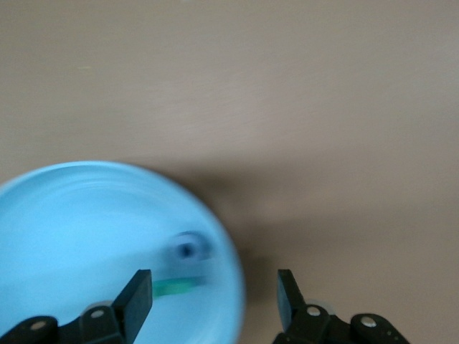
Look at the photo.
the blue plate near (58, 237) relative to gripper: left: 11.7 cm, up: 1.3 cm, forward: 4.0 cm
